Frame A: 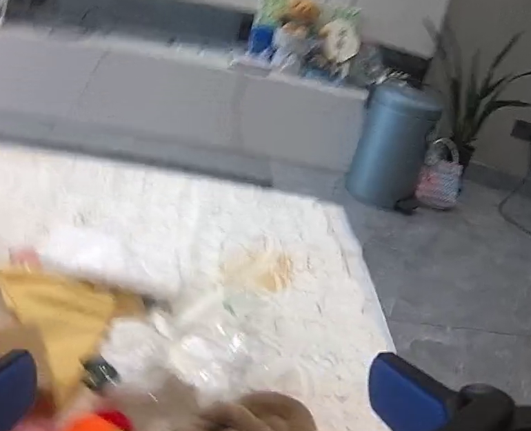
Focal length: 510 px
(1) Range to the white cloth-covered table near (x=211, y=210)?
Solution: 63.7 centimeters
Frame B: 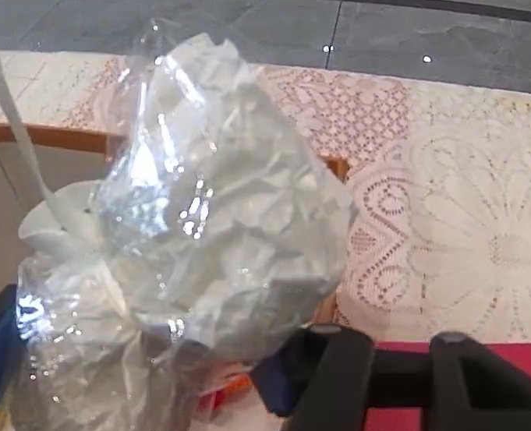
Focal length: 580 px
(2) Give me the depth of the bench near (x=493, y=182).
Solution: 42.1 centimeters
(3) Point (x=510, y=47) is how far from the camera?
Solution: 123.4 centimeters
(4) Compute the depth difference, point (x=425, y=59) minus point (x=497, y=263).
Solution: 84.2 centimeters
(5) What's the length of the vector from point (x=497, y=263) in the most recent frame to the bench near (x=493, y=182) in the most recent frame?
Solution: 7.5 centimeters
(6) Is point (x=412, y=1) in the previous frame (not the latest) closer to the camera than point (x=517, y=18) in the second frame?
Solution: no
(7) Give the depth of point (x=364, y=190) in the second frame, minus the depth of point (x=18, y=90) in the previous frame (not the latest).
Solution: -126.9 centimeters
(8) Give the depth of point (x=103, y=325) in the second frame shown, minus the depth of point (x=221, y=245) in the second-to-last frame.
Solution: -46.8 centimeters
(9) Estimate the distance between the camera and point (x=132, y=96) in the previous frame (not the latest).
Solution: 175.2 centimeters
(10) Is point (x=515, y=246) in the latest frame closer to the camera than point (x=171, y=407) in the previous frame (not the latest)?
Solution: no
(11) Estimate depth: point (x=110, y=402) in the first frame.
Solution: 32.2 centimeters
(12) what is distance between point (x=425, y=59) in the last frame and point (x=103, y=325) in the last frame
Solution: 122.4 centimeters
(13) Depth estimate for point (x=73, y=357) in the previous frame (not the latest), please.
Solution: 35.7 centimeters
